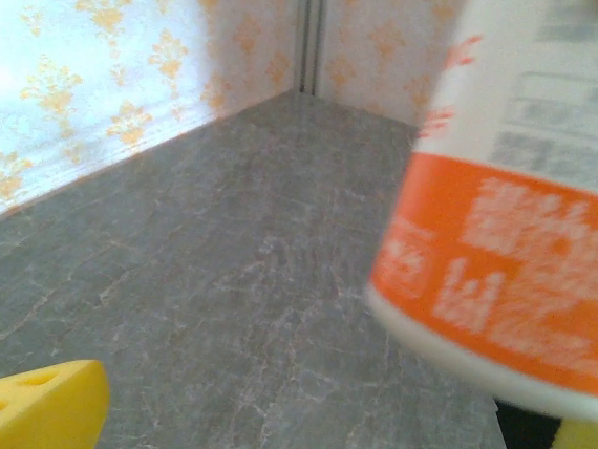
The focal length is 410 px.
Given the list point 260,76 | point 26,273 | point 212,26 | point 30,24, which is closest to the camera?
point 26,273

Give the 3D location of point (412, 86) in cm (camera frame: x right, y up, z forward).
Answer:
(17.2, 20.8, 62.6)

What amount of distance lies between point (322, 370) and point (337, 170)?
10.54 inches

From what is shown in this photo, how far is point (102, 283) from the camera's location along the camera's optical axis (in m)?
0.32

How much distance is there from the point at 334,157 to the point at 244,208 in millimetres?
152

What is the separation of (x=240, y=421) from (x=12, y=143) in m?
0.32

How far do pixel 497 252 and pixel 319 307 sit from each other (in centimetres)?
26.8

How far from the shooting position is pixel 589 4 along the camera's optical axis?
0.159 ft

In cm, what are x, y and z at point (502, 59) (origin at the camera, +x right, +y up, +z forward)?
(2.7, 2.2, 5.4)

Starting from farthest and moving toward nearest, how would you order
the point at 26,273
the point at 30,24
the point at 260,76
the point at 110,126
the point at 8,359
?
the point at 260,76
the point at 110,126
the point at 30,24
the point at 26,273
the point at 8,359

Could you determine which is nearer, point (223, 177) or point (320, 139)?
point (223, 177)

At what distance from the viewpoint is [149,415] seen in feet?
0.78

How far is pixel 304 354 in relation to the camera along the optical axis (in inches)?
11.04

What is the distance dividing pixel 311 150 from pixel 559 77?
476mm

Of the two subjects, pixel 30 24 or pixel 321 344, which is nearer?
pixel 321 344

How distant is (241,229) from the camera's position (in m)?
0.38

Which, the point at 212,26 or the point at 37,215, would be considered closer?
the point at 37,215

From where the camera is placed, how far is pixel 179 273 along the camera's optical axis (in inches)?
13.10

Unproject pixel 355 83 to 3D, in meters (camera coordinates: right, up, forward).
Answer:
(0.091, 0.230, 0.676)

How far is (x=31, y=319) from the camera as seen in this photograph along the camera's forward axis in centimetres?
28.6

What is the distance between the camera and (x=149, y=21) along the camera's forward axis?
1.437 ft

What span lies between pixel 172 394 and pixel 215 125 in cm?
39.5

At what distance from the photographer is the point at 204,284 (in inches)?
12.80
